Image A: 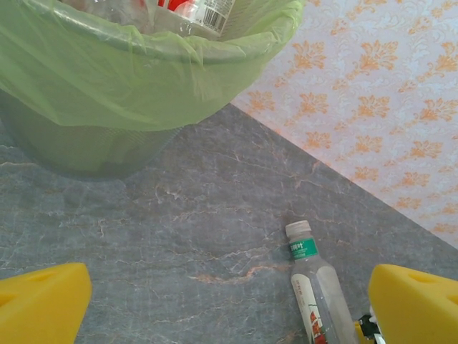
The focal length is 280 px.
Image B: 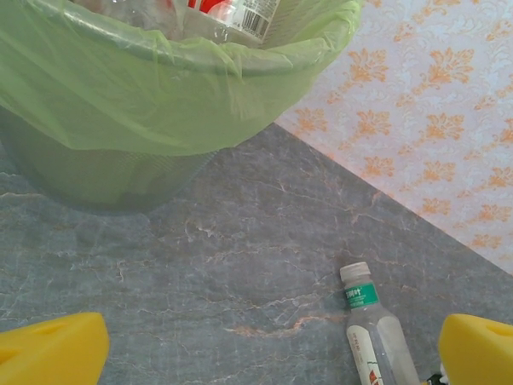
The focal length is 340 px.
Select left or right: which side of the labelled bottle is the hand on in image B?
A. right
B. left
B

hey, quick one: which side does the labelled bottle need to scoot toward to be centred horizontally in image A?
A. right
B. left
B

